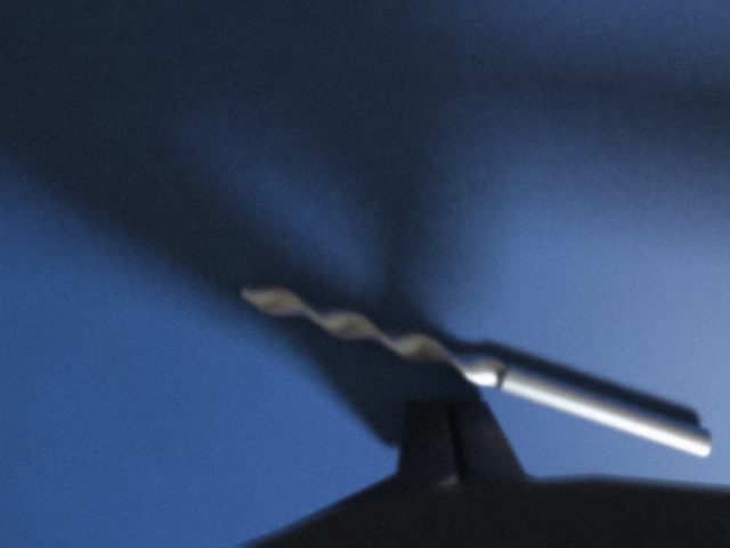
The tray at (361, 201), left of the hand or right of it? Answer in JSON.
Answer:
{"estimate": "left"}
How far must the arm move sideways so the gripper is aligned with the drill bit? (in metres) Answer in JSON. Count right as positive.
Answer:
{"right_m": 0.006}
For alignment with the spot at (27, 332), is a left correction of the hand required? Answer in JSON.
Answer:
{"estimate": true}
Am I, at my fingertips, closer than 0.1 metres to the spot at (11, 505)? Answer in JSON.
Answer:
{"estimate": true}
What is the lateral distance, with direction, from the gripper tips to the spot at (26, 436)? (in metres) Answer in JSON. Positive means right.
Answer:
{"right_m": -0.068}
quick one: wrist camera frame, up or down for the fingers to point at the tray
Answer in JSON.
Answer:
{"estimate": "up"}
